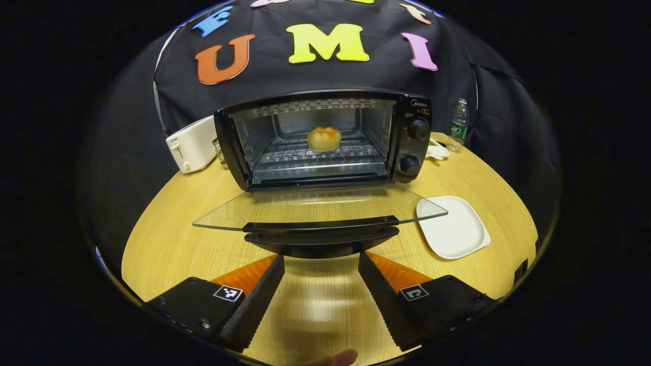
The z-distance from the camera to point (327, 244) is 10.9 cm.
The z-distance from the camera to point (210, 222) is 24.4 cm.
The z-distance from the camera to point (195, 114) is 49.0 cm.
